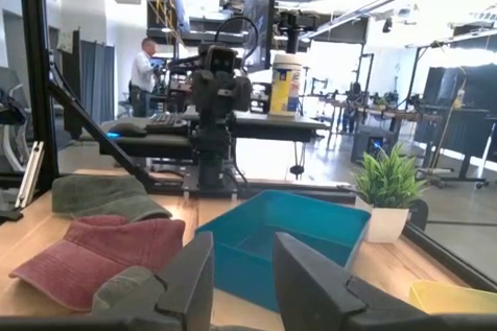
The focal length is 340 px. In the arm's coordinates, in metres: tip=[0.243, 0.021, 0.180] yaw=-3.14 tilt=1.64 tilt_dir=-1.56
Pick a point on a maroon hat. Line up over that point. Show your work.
Maroon hat: pixel (107, 244)
Going straight down, the gripper lands: below the image
Error right in the image: about -0.138 m
Error up in the image: about 0.286 m
Image right, in the arm's axes = (cos(yaw), sin(yaw)) = (cos(-3.14), sin(-3.14)) = (-1.000, -0.002)
Image up, in the arm's axes = (-sin(yaw), cos(yaw)) = (0.002, -1.000)
Move = error right * image right + error up * image up = -0.138 * (-1.000, -0.002) + 0.286 * (0.002, -1.000) = (0.139, -0.286) m
New position = tip + move = (0.243, 0.021) + (0.139, -0.286) = (0.382, -0.265) m
Length of the move = sqrt(0.139^2 + (-0.286)^2) = 0.318 m
Already lined up (within 0.02 m)? 0.318 >= 0.02, so no
